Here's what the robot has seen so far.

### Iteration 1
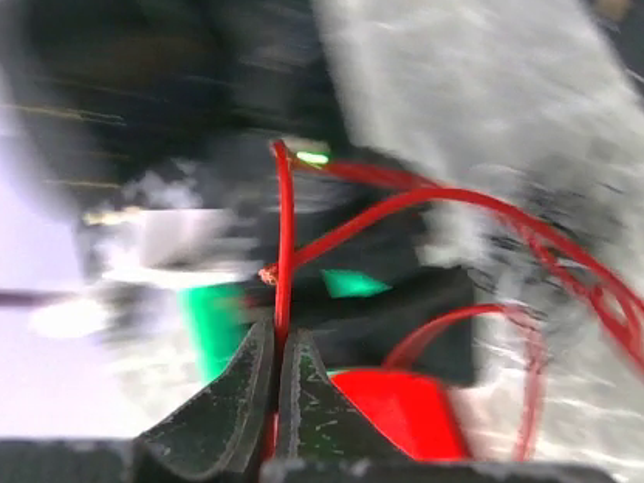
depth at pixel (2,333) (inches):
29.4
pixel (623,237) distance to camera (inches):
13.6
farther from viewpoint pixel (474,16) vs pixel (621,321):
pixel (474,16)

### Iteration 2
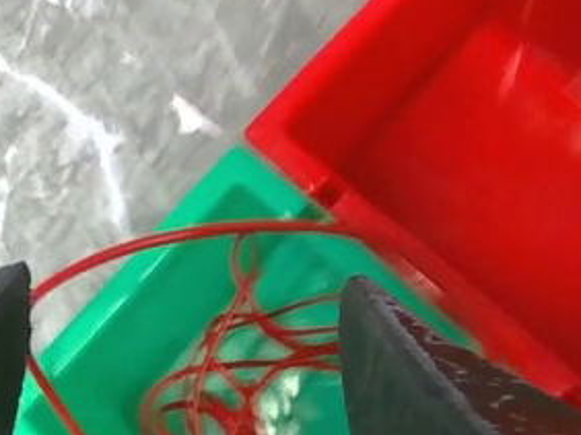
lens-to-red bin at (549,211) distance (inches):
12.3
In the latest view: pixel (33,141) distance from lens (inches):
14.0
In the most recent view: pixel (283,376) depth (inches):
12.3

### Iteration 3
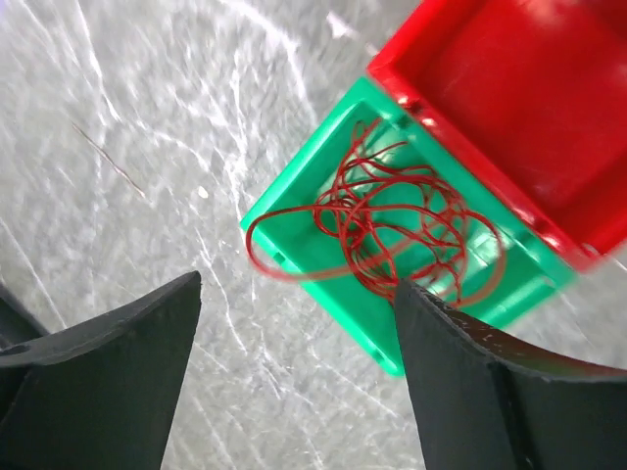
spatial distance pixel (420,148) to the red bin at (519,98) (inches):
3.9
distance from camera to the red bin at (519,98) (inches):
9.8
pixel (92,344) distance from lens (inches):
3.1

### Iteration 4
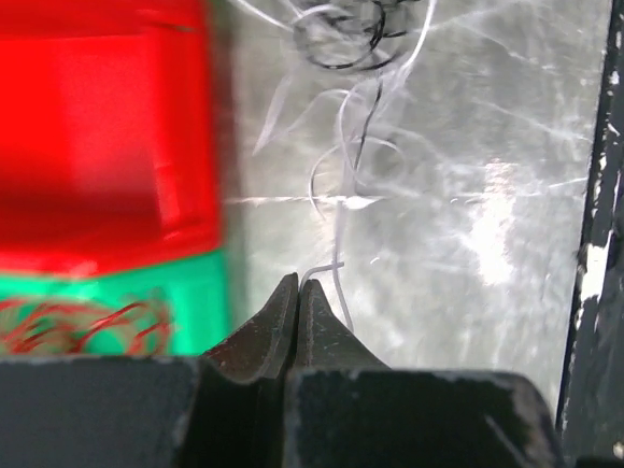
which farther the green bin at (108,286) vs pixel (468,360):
pixel (468,360)
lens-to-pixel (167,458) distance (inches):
1.2

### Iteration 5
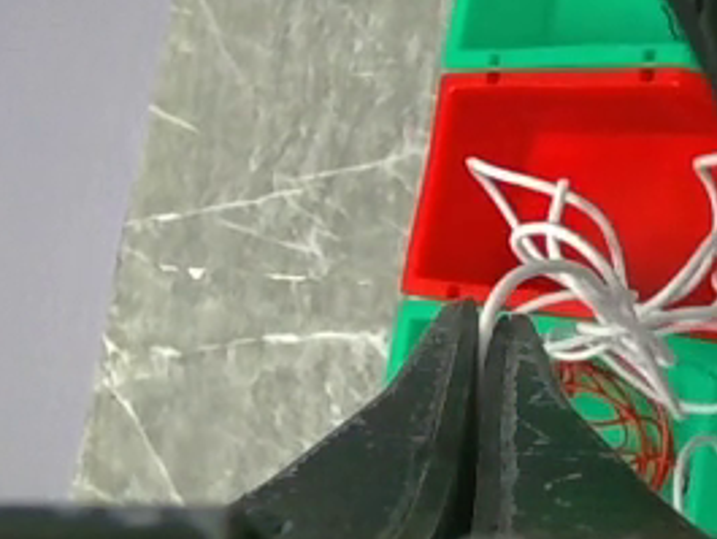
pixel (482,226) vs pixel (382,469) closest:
pixel (382,469)
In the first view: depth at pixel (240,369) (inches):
4.3
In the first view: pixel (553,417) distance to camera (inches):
14.8
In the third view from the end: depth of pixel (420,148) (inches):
8.1
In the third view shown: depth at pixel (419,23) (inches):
7.5
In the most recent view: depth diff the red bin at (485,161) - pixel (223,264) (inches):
-7.1
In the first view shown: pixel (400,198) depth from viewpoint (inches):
9.7
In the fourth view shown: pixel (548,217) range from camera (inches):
8.4
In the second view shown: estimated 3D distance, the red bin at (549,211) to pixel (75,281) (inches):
7.6
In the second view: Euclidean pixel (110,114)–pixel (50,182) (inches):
1.6
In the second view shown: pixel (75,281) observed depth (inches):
13.3
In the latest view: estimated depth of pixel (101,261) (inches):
32.8
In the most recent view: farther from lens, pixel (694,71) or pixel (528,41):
pixel (528,41)
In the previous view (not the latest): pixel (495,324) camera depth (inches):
9.2
